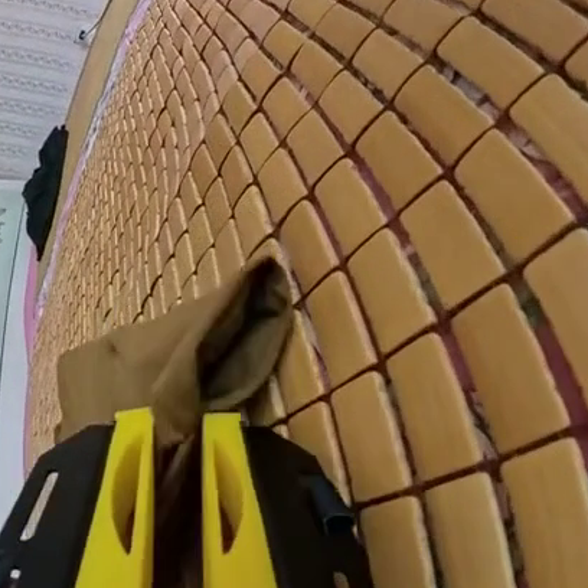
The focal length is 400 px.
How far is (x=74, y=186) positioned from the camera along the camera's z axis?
0.982m

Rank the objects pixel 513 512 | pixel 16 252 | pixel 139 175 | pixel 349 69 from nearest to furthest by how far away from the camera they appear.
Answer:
1. pixel 513 512
2. pixel 349 69
3. pixel 139 175
4. pixel 16 252

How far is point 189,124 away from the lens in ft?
1.127

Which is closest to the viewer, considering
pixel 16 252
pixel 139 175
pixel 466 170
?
pixel 466 170

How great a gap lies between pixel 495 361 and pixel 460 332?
0.57 inches

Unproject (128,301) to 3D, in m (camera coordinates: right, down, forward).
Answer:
(-0.165, 0.003, 0.391)

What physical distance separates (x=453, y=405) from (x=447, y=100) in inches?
4.26

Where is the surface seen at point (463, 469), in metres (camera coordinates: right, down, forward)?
(0.054, 0.048, 0.112)

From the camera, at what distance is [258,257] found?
8.50 inches

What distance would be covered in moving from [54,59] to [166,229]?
1.894 meters

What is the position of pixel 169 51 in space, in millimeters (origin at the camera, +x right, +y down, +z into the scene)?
(-127, -305, 451)

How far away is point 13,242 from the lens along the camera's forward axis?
166.2 centimetres

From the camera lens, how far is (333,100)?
19.6 centimetres

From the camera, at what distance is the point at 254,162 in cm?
24.1

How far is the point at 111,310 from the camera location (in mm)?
444

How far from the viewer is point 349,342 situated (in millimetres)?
159

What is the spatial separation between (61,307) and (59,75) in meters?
1.536

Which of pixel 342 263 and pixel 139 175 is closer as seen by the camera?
pixel 342 263

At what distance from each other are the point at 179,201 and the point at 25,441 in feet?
4.265

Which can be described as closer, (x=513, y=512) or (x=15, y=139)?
(x=513, y=512)

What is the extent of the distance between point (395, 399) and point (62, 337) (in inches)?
28.81

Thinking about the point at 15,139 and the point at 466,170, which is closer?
the point at 466,170

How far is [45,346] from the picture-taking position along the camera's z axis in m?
0.919
